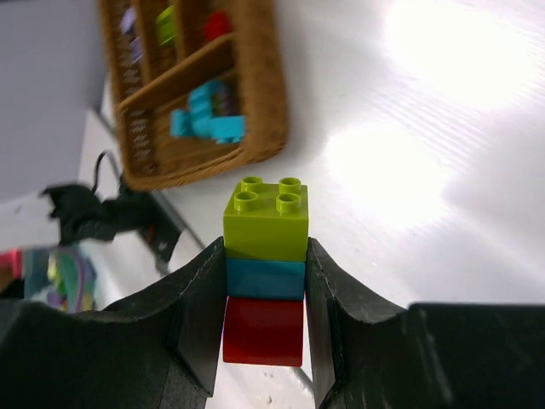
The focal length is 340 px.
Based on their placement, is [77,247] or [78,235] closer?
[78,235]

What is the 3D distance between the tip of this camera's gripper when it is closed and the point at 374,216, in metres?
0.18

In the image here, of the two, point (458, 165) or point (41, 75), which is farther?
point (41, 75)

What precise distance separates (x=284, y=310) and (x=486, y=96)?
0.21 meters

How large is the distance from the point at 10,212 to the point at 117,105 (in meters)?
0.20

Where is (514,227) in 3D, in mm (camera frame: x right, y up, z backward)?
(166, -17, -232)

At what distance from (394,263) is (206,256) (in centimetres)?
22.4

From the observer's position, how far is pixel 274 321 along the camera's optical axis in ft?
0.42

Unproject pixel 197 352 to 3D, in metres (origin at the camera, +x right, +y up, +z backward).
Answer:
(-0.022, -0.040, -0.089)

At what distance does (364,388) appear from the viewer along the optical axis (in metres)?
0.05

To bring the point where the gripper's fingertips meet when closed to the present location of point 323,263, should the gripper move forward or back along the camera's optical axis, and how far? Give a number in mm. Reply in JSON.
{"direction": "back", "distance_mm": 41}

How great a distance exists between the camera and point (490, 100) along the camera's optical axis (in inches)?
9.17

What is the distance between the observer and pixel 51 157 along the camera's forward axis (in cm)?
72.0

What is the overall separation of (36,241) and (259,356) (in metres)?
0.44

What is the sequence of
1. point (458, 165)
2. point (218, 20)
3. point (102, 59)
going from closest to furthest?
point (458, 165)
point (218, 20)
point (102, 59)

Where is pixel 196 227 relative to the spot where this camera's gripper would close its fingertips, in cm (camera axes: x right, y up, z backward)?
(-11.8, -1.8, -34.8)

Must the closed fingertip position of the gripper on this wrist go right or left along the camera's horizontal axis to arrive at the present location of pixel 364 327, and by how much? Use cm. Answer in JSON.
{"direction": "right", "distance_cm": 1.6}

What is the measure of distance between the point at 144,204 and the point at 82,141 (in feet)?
1.05

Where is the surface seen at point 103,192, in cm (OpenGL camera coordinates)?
(-37.3, 2.2, -70.6)

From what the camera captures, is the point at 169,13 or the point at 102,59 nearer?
the point at 169,13

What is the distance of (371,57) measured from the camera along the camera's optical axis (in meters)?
0.29

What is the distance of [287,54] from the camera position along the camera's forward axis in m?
0.35

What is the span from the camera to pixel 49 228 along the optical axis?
0.45 metres

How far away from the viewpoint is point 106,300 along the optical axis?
79.1 centimetres

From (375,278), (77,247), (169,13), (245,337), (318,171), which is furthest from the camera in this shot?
(77,247)

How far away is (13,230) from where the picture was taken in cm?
42.1

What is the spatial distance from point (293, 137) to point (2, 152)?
0.64 metres
